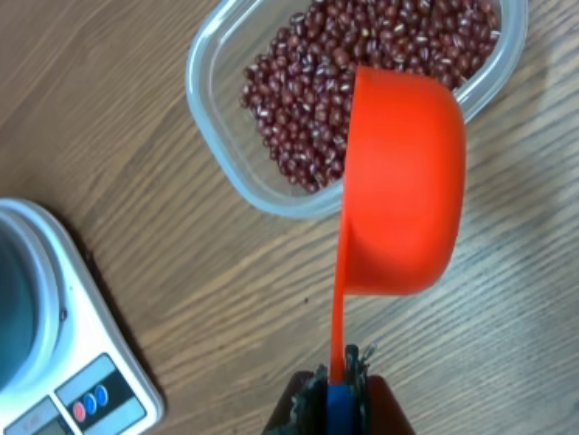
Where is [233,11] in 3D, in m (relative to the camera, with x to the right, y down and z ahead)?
(-0.027, -0.101, 0.251)

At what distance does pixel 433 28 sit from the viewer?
0.234 meters

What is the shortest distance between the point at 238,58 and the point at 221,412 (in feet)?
0.780

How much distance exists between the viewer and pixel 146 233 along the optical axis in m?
0.383

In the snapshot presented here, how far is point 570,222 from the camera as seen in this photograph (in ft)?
0.803

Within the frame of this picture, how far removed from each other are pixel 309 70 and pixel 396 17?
0.169ft

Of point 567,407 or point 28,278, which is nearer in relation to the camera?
point 567,407

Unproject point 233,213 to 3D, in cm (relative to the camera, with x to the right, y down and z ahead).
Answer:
(-3.6, -0.3, 34.5)

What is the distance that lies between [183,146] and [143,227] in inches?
2.71

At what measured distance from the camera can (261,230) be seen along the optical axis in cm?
33.5

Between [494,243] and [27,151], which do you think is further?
[27,151]

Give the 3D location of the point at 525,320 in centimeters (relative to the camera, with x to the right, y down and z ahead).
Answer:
(12.7, 5.6, 25.8)

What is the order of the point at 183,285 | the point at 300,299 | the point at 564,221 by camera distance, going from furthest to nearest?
the point at 183,285 > the point at 300,299 > the point at 564,221

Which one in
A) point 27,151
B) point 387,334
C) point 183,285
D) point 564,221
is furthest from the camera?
point 27,151

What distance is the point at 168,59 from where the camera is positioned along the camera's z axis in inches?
14.37

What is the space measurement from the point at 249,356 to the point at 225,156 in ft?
0.502

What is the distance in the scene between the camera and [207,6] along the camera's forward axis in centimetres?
34.7

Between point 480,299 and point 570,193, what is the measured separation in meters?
0.074

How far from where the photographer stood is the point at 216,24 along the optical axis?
0.833 ft

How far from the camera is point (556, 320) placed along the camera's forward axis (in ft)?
0.823

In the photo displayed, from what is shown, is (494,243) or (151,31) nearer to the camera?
(494,243)

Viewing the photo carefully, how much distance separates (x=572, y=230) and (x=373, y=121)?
184 millimetres

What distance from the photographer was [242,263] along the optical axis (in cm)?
34.4
